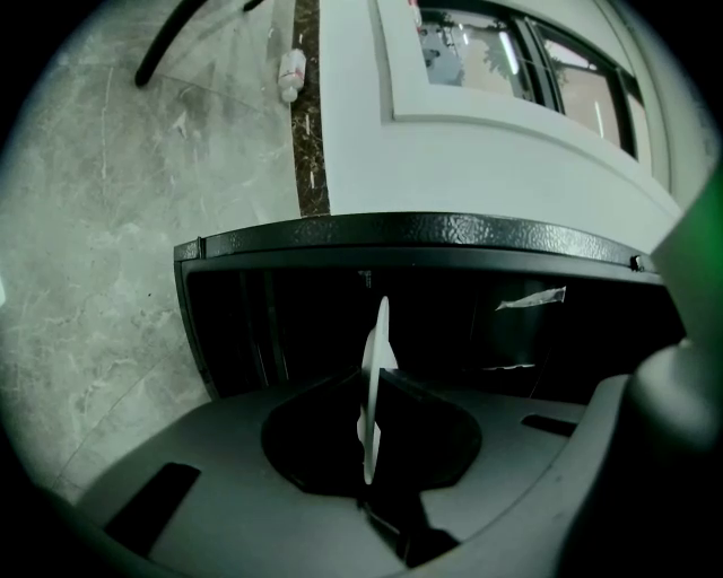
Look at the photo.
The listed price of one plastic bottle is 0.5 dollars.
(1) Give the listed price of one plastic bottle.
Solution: The listed price of one plastic bottle is 0.5 dollars.
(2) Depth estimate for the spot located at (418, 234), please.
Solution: The depth of the spot located at (418, 234) is 9.1 centimetres.
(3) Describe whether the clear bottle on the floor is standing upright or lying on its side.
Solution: The bottle is lying on its side.
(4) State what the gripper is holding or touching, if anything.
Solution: A thin, pale, flat object appears between the gripper's jaws, though it isn't clear whether it is being gripped.
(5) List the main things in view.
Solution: In view are a dark gripper, a thin white object, a black open-topped box-like structure, a bottle on a grey marbled floor, a white wall and a dark-framed window.
